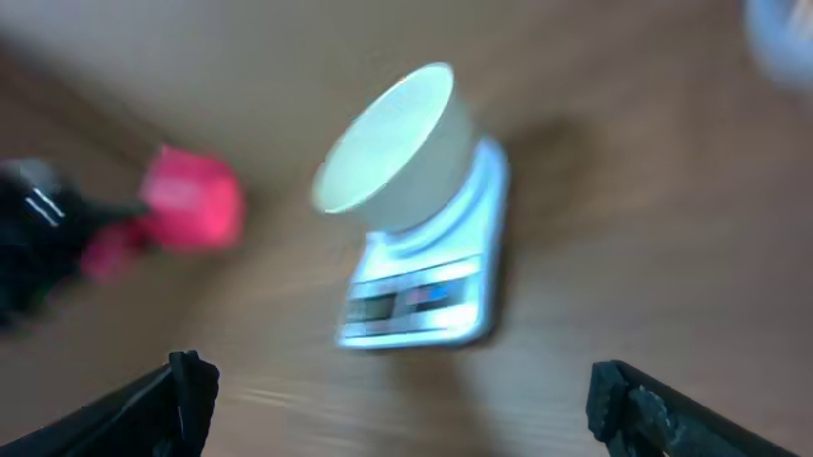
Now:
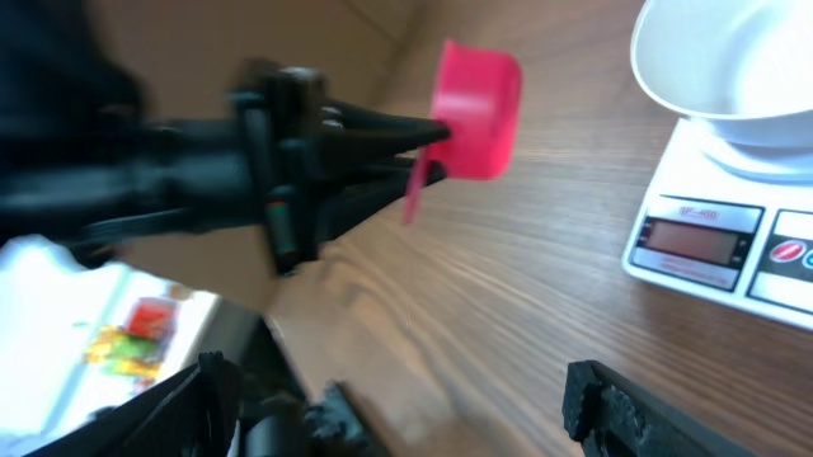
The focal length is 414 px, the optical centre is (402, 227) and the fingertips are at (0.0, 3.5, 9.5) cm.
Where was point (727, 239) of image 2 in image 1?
[391, 299]
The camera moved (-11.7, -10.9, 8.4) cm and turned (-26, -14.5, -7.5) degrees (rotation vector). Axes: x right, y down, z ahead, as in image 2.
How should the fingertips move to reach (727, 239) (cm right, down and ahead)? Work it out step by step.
Same point in image 1: (391, 299)
Lens distortion: small
With the camera's turn undone = (391, 299) rotated by (26, 14.5, 7.5) degrees = (503, 111)
Disparity in x = 503 - 727 = -224 px
Pixels from centre = 503 - 402 = 101 px
Depth = (focal length * move right - pixels from centre * move ahead) / disparity = (414 * (-11.7) - 101 * 8.4) / (-224) = (-4843.8 - 848.4) / (-224) = -5692.2 / (-224) = 25.4 cm
Right of the camera: about 20.3 cm
Down from the camera: about 0.7 cm
From the fingertips = (right, down, depth) - fingertips = (20.3, 0.7, 25.4) - (0.0, 3.5, 9.5) = (20.3, -2.8, 15.9) cm
Between the fingers? no
